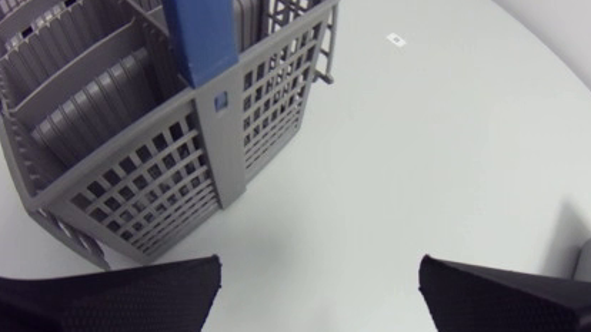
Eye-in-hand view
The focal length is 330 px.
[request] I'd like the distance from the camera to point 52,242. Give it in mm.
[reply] 175 millimeters
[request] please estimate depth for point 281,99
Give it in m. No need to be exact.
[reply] 0.16 meters
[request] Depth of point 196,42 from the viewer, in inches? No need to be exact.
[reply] 3 inches
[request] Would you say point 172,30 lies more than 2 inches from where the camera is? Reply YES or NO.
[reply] YES
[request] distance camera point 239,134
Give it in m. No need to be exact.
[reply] 0.14 meters
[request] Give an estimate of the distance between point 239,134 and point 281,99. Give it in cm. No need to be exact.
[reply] 3 centimeters
